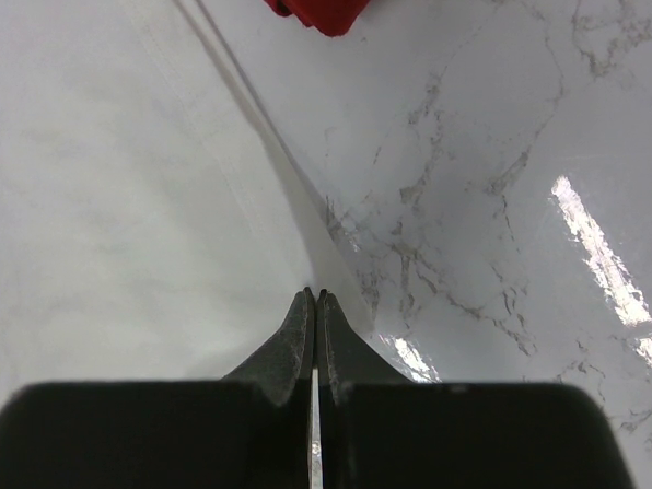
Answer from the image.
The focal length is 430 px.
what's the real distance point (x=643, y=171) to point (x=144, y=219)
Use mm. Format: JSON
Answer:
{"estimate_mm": 179}
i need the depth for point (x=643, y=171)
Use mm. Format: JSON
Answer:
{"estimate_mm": 117}
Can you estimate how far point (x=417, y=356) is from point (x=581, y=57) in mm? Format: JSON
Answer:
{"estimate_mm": 105}
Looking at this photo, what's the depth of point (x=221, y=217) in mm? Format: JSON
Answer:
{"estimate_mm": 169}
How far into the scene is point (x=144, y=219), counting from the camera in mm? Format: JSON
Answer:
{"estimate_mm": 184}
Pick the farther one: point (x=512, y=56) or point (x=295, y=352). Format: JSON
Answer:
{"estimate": "point (x=512, y=56)"}
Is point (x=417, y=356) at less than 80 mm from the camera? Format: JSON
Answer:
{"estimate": false}
